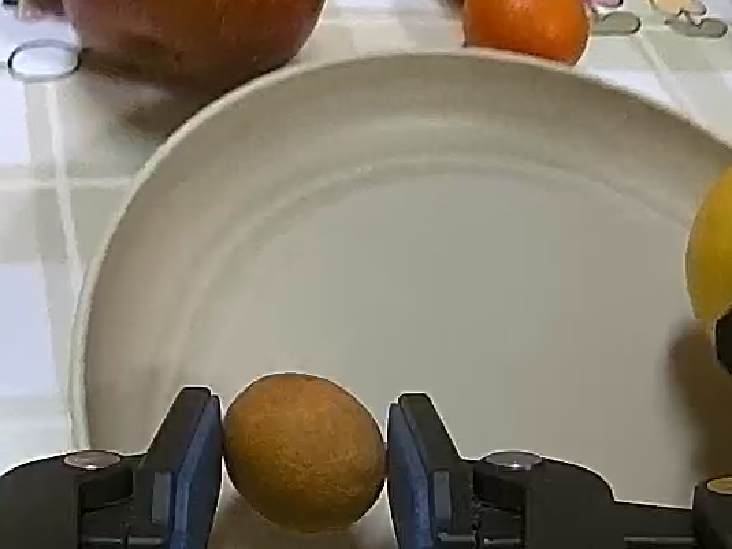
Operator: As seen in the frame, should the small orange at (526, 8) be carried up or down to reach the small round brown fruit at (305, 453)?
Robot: down
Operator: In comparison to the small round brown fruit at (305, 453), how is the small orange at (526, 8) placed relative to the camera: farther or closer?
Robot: farther
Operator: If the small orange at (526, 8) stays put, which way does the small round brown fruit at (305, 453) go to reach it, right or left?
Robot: right
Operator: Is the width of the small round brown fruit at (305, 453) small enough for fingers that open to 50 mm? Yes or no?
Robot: yes
